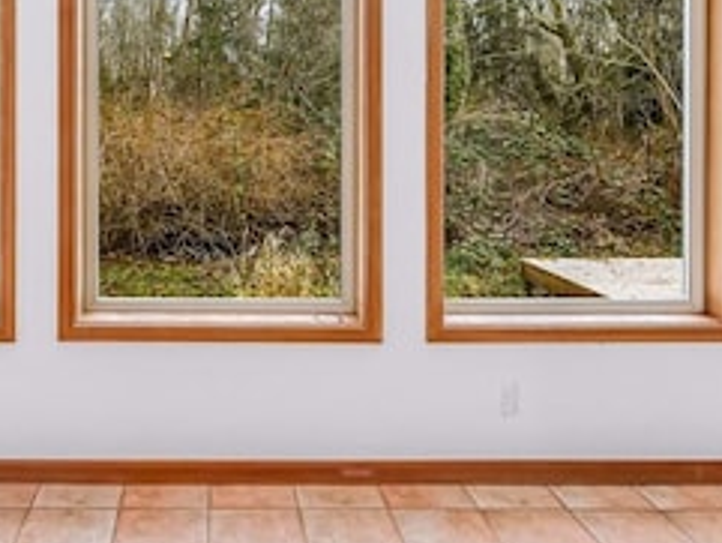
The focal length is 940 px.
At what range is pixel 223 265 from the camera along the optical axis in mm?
3630

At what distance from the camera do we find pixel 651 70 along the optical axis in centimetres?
376

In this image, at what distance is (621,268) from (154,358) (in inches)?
71.9

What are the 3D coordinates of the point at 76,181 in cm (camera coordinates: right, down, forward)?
(-105, -33, 334)

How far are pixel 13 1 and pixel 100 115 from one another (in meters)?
0.55

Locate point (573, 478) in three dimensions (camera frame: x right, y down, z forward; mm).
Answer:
(738, 719, 3721)

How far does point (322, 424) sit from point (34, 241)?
1244 mm

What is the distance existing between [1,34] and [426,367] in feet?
6.47

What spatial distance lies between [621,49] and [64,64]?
2.13 metres

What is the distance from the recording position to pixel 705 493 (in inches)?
146

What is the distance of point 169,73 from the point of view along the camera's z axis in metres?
3.48

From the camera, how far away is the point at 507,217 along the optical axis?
375 cm

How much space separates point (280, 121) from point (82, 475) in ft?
4.92

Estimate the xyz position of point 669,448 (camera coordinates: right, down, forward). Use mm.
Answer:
(1091, 612, 3788)

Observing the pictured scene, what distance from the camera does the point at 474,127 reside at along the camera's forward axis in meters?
3.67

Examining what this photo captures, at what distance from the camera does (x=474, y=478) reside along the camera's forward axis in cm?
366

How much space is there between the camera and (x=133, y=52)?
345 cm

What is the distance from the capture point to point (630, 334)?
12.1 ft
